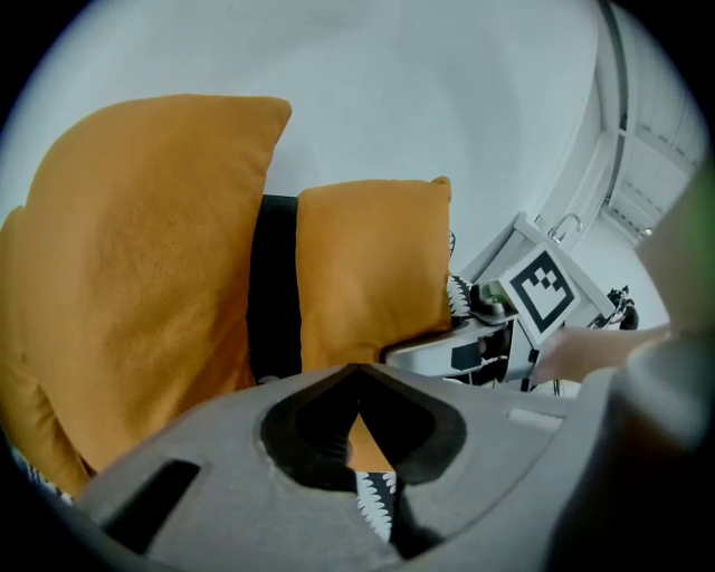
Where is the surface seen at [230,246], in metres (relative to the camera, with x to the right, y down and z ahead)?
(-0.104, -0.031, 0.117)

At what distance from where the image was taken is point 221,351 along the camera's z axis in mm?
112

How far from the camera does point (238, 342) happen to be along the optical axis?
135mm

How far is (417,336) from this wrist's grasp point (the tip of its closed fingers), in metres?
0.045

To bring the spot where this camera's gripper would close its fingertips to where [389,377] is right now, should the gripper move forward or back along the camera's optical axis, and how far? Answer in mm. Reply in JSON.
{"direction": "back", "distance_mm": 23}

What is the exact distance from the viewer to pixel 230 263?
11.9cm

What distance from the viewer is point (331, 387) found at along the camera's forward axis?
0.254ft

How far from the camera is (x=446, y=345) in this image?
0.115 metres

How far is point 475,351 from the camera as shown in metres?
0.114

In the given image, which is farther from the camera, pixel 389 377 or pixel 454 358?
pixel 454 358

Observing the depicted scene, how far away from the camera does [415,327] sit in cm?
12.9

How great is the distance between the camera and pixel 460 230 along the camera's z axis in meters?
0.470

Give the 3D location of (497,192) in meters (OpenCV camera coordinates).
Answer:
(0.437, -0.287, 0.401)

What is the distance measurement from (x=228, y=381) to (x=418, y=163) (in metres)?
0.441

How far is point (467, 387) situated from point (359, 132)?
339 mm

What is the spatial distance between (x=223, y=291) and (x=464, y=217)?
56.4 centimetres

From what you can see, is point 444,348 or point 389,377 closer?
point 389,377

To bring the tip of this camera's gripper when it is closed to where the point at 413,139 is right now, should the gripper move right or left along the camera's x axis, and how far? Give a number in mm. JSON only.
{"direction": "right", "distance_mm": 96}

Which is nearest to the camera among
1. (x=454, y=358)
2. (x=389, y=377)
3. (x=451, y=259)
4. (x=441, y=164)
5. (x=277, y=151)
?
(x=389, y=377)

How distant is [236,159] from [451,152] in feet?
1.300

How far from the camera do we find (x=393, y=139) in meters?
0.241

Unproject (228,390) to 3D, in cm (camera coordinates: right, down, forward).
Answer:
(-11.8, 9.7, 11.6)

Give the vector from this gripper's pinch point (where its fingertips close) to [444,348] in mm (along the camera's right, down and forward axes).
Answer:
(57, -5, 6)

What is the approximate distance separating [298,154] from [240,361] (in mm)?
291

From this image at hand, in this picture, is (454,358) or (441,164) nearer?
(454,358)

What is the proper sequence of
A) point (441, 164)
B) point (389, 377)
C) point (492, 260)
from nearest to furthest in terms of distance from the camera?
point (389, 377), point (441, 164), point (492, 260)

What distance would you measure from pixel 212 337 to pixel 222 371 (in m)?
0.035
